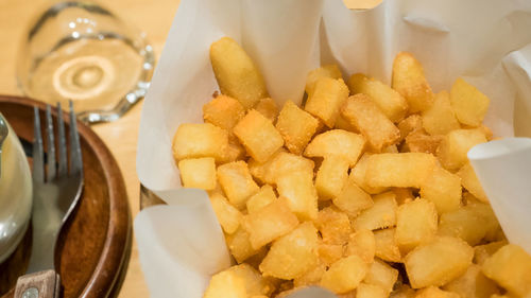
From the camera, how far is the fried potato cube @ (438,262), in centimetres? 31.0 cm
distance camera the fork tines @ (51,146)
(in centimetres) 39.4 cm
Guess how far the golden fried potato chunk @ (237,72) is from the lens. (in centimetres) 35.7 cm
How far does the camera sit from pixel (17,241), in centimetres? 36.2 cm
how far away is pixel (357,218) from the camera in this shot
(in centimetres) 33.7 cm
Estimate, in the real 3D scene, the distance from the golden fried potato chunk @ (237,72) to the fork tines @ (51,146). (in centimetres) 11.1 cm
Depth reading at pixel (160,245), in centimetres? 30.8 cm
Find the distance between pixel (350,116) and the camera. (in centimetres) 34.8 cm
